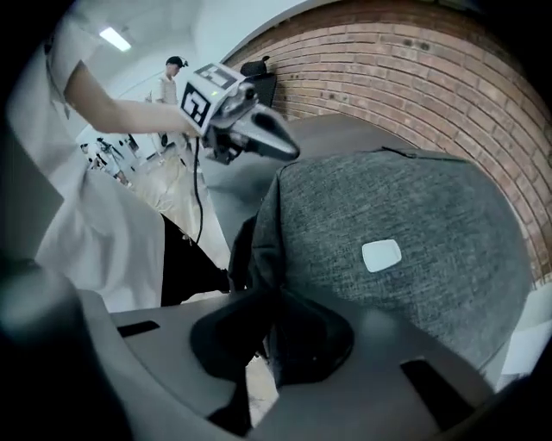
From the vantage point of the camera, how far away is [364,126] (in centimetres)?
45.7

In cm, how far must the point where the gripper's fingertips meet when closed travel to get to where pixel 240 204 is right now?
15.8

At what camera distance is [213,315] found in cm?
5.2

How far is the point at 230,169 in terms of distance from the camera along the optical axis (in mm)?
298

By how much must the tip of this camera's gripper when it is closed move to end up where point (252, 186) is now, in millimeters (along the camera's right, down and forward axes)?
(-41, -123, 145)

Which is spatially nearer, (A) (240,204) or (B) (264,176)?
(A) (240,204)

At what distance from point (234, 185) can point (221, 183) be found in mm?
37

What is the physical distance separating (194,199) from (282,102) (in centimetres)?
142.6

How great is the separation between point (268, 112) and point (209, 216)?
1.25 m

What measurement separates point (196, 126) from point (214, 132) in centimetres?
3.4

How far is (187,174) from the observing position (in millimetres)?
1799

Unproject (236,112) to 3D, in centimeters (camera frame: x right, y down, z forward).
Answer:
(-5.6, -15.5, 14.9)

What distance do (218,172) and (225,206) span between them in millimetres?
124

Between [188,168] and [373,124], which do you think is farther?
[188,168]

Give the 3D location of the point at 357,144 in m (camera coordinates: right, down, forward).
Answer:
(0.264, -0.252, 0.349)

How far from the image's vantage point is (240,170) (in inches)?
11.44

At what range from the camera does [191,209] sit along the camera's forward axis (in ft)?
4.45

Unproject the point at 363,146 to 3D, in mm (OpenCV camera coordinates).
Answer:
(278, -239, 338)

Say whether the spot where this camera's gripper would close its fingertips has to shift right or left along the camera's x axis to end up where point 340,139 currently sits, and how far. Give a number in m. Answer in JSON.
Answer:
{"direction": "right", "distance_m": 0.221}

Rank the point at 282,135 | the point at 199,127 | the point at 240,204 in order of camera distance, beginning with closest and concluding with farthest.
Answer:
the point at 199,127 < the point at 282,135 < the point at 240,204

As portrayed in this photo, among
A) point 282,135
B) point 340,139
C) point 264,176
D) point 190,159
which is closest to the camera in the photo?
point 282,135

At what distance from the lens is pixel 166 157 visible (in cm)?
238.0

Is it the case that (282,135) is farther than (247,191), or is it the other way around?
(247,191)

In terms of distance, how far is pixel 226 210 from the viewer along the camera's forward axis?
22.3cm

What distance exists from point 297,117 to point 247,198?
107.5 centimetres

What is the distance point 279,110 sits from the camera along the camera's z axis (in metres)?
1.03

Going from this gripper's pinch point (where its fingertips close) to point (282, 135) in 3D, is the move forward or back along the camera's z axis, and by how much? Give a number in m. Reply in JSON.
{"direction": "forward", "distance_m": 0.077}
